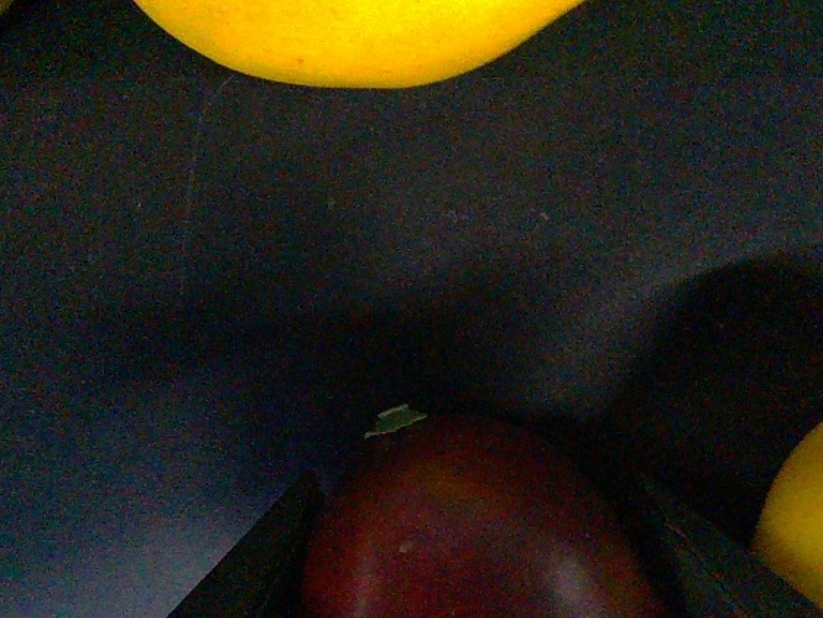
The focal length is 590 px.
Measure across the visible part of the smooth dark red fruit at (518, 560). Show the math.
Physical size ≈ 4.5 cm
Edge pixels: (308, 560), (636, 560)
Size in the image = 636 - 308 = 328 px
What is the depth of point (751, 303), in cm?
10.7
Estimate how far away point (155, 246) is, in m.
0.111
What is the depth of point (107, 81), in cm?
11.2
